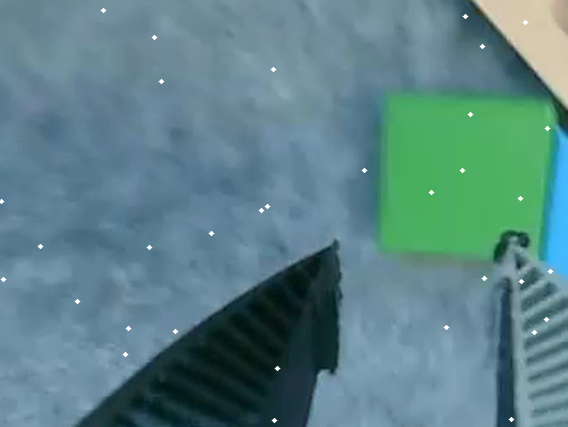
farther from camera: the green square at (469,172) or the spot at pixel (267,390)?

The green square at (469,172).

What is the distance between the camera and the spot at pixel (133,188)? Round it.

19 cm.

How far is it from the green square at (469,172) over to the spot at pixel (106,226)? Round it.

9 cm.

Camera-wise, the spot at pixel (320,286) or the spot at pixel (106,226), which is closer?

The spot at pixel (320,286).

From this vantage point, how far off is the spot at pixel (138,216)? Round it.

19 cm.

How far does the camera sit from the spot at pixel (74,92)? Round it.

19 cm.

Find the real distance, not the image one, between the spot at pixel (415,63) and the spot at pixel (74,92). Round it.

8 cm.

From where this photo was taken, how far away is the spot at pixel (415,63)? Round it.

17 cm.

